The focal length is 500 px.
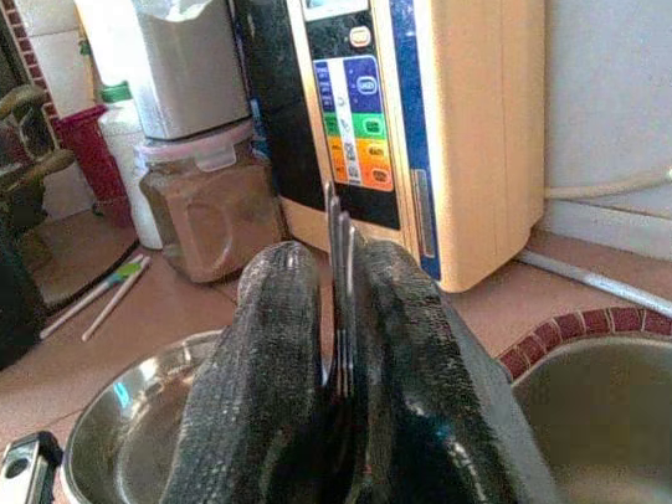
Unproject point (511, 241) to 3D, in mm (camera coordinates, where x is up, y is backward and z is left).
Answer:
(9, -402, -138)

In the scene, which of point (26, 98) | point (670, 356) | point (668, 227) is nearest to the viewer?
point (670, 356)

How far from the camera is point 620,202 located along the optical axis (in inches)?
16.53

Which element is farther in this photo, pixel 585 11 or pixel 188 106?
pixel 188 106

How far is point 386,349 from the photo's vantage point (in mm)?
66

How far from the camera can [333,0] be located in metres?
0.342

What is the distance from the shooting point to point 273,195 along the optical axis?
1.643 ft

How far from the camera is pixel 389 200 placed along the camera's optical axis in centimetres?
38.2

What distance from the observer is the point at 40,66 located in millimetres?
772

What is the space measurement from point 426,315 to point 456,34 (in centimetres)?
28.6

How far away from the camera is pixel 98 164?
67.3 cm

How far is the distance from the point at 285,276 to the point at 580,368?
1.130ft

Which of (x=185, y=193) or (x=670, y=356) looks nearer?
(x=670, y=356)

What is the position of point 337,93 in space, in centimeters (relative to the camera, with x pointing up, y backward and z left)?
(12.1, -37.8, 0.0)

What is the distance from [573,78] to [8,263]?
1.664 ft

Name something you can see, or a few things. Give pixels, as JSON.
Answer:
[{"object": "tines", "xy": [337, 229]}]

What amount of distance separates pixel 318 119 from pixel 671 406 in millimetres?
329

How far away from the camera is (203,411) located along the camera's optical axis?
2.30 inches
